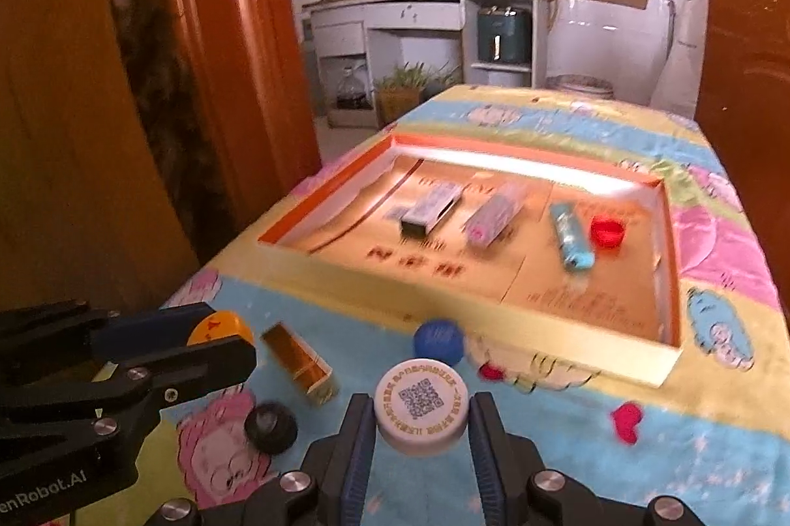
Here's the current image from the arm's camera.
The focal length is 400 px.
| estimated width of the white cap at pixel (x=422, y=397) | 2.8 cm |
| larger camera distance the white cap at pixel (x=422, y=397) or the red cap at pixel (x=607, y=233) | the red cap |
